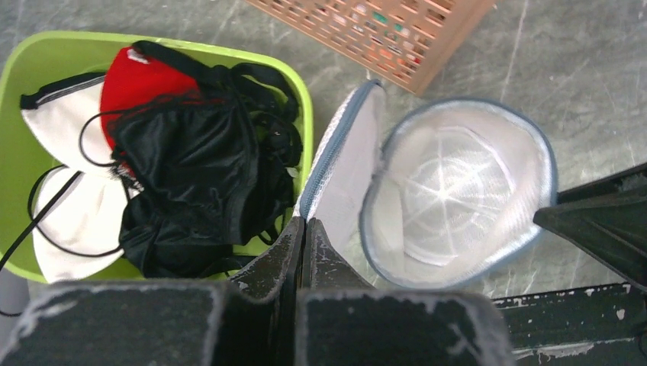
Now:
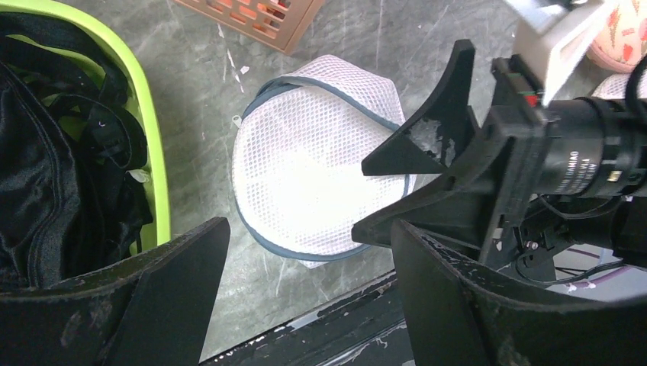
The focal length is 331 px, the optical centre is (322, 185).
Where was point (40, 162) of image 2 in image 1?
[240, 152]
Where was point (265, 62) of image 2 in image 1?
[398, 101]
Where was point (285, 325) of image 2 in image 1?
hidden
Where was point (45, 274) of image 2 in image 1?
[232, 219]
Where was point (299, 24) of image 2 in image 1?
[428, 73]
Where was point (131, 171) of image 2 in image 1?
[288, 168]
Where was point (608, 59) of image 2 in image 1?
out of view
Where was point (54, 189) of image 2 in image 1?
[244, 170]
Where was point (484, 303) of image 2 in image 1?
on the gripper
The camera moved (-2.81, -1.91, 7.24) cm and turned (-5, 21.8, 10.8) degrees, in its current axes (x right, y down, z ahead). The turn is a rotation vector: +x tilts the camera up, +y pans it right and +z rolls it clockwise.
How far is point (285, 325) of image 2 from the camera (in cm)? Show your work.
Match in image 1: hidden, so can't triangulate
Estimated depth ≈ 34.8 cm
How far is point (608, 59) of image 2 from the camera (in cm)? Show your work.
Match in image 1: out of view, so can't triangulate
Estimated depth ≈ 39.7 cm
